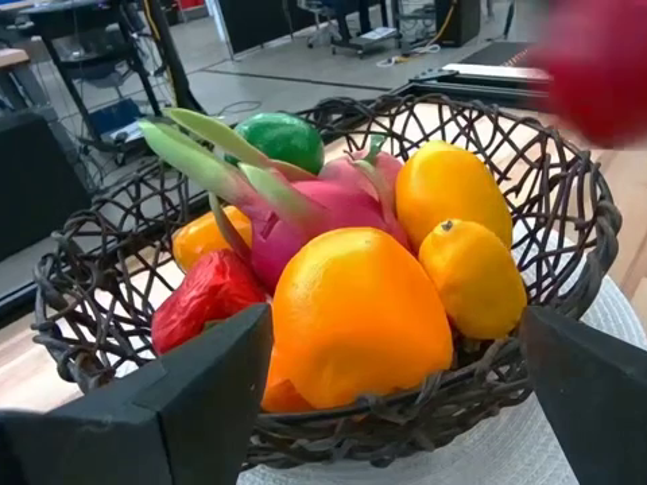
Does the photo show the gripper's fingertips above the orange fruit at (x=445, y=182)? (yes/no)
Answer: No.
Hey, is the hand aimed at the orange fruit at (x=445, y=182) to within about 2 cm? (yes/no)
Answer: No.
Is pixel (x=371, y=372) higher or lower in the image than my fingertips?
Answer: Lower.
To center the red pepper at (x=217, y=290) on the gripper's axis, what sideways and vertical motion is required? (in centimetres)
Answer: left by 8.9, then down by 5.0
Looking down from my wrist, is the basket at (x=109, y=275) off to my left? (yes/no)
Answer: Yes.
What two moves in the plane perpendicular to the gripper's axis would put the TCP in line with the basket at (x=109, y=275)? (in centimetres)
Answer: left by 17.1, then down by 5.7
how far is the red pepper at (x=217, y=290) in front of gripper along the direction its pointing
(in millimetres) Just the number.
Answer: 123
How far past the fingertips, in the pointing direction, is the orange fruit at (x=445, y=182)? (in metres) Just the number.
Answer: 0.183
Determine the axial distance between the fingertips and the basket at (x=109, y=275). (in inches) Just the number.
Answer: 6.2
